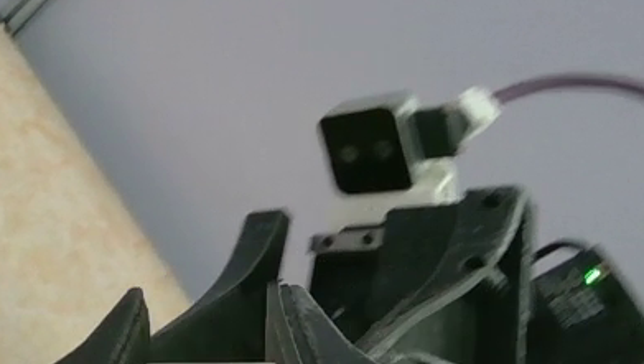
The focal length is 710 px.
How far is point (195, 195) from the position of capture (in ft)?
2.935

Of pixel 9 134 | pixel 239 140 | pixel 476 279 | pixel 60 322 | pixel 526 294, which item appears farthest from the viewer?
pixel 239 140

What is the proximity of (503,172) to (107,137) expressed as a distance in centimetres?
48.8

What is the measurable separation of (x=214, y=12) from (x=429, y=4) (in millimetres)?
252

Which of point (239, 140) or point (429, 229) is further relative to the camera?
point (239, 140)

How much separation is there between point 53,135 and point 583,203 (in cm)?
59.4

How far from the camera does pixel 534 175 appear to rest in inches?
31.67

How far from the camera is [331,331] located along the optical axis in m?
0.120

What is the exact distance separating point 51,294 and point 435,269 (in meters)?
0.472

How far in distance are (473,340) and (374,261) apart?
6.1 cm

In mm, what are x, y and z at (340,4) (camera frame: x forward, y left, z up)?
(831, -17, 202)

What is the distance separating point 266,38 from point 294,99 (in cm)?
8.0

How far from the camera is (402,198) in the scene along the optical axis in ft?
1.081

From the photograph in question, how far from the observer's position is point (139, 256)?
2.645 ft

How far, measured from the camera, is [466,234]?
0.267 metres

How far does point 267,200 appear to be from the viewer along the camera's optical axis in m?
0.875

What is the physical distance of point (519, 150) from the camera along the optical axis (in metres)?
0.805

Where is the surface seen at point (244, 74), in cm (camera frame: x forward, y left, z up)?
(86.4, 9.6, 12.9)

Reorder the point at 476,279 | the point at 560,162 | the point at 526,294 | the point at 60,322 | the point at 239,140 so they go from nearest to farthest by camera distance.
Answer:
the point at 476,279, the point at 526,294, the point at 60,322, the point at 560,162, the point at 239,140

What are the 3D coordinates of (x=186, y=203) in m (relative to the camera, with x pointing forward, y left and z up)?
(0.898, 0.175, -0.027)

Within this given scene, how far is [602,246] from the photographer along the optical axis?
795 millimetres

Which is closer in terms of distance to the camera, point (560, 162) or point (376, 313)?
point (376, 313)
